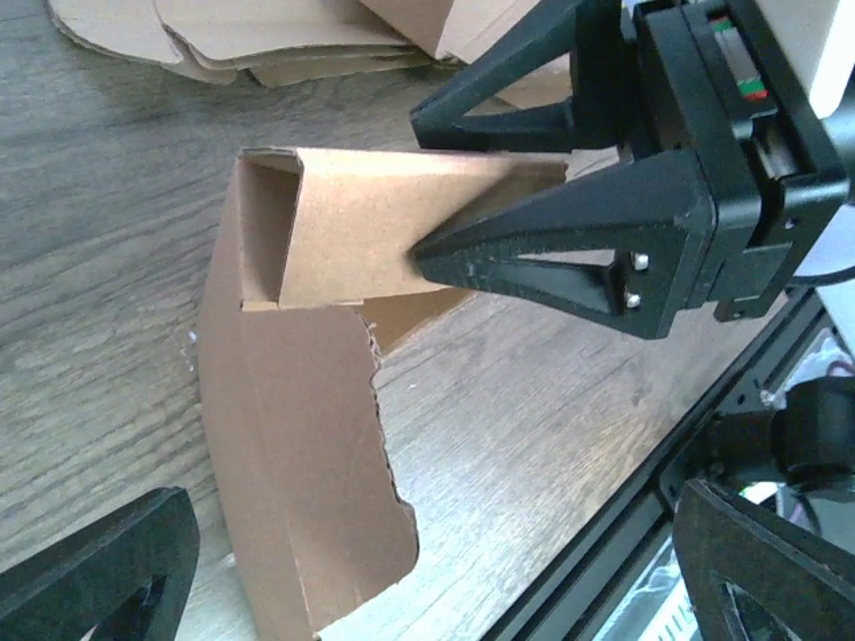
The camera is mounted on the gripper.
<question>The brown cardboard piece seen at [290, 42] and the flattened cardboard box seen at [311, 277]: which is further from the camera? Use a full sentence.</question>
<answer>Of the brown cardboard piece seen at [290, 42] and the flattened cardboard box seen at [311, 277], the more distant from the viewpoint is the brown cardboard piece.</answer>
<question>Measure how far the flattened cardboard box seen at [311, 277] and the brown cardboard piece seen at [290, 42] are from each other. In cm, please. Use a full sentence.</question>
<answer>The estimated distance from the brown cardboard piece seen at [290, 42] to the flattened cardboard box seen at [311, 277] is 27.3 centimetres.</answer>
